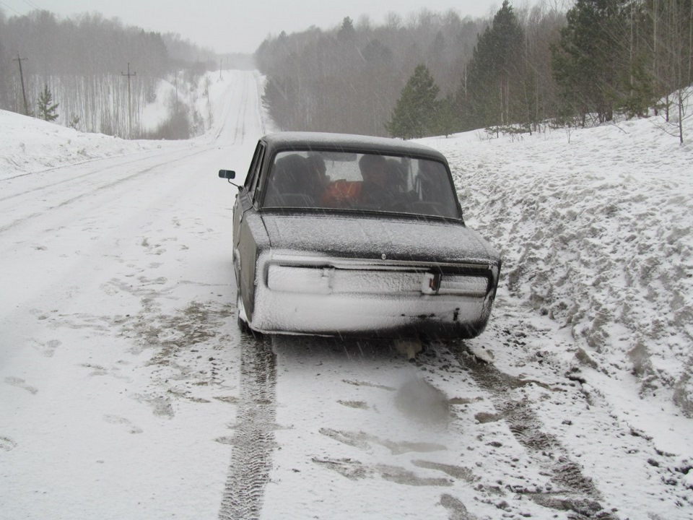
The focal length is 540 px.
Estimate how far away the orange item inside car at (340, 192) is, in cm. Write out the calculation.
Edges: (322, 193), (359, 193)
Actual size: about 28.8 cm
Apparent size = 359 - 322 = 37 px
Depth = focal length * actual size / apparent size = 540 * 28.8 / 37 = 420.3 cm
